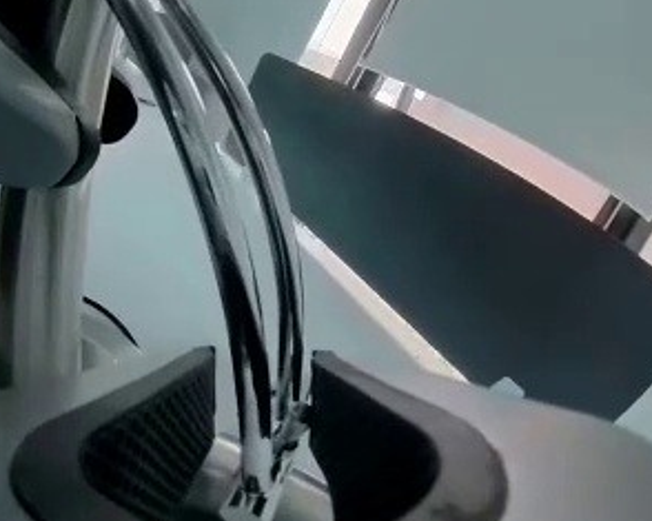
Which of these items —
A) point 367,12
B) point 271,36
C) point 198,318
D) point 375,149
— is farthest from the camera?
point 271,36

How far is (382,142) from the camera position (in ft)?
1.591

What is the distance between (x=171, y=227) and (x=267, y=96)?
375 millimetres

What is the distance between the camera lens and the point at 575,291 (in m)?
0.351

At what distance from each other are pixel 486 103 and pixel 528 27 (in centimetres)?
18.5

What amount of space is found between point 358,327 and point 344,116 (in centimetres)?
33.0

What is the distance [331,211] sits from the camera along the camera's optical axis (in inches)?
21.64

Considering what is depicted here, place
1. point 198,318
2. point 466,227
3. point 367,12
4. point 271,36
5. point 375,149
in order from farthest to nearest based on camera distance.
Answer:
point 271,36, point 367,12, point 375,149, point 466,227, point 198,318

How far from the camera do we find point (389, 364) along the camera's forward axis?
428 mm

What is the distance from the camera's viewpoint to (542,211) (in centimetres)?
36.7

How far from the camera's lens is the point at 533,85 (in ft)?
1.853

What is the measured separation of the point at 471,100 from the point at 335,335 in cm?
55.8

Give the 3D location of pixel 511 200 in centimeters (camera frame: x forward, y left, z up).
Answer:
(38.7, -22.6, 6.5)

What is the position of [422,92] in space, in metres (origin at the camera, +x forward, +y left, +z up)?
(0.693, -0.229, 0.370)

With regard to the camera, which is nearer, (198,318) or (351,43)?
(198,318)

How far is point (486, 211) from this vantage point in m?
0.406

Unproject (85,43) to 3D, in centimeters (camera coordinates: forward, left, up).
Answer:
(6.4, 6.4, 5.7)

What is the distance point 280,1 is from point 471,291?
0.972 meters

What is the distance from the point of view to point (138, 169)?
1.563 feet

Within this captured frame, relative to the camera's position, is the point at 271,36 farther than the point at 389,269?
Yes

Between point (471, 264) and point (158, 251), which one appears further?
point (471, 264)

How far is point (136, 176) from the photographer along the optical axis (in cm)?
46.1

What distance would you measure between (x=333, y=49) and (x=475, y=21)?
39.4cm
